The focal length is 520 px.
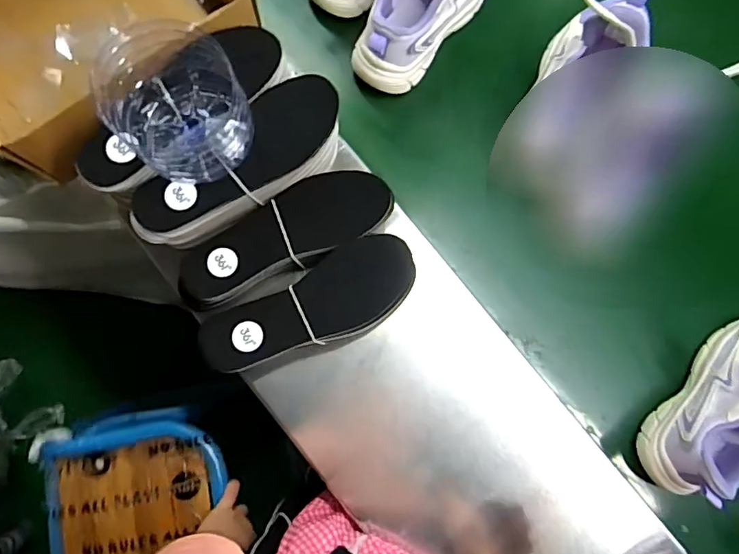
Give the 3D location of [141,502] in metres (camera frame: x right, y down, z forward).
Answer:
(-0.278, 0.276, 0.651)

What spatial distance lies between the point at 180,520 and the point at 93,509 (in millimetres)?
109

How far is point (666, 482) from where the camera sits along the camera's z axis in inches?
20.28

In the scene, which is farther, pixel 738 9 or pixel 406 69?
pixel 738 9

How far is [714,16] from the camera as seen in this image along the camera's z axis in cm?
71.8

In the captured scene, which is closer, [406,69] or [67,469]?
[406,69]

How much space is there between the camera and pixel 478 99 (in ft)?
2.014

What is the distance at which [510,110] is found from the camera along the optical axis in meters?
0.616

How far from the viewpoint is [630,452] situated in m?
0.557

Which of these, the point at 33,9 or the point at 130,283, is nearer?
the point at 33,9

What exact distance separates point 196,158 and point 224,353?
17.7 cm

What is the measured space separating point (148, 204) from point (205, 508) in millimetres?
394

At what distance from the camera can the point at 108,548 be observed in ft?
2.105

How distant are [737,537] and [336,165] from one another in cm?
60.7

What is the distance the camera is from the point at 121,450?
662 mm

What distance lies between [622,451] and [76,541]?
0.653m

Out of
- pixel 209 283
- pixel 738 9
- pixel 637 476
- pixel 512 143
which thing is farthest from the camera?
pixel 738 9

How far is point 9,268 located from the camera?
1.045 metres

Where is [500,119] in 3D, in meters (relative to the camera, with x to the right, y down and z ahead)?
(0.159, -0.191, 0.616)

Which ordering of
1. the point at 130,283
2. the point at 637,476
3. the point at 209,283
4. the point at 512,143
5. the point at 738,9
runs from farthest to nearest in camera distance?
the point at 130,283, the point at 738,9, the point at 512,143, the point at 637,476, the point at 209,283

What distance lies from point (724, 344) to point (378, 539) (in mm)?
423

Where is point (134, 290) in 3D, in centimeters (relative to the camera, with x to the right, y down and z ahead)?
(-45.2, 2.5, 102.2)

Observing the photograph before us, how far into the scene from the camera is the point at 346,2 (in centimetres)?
59.2
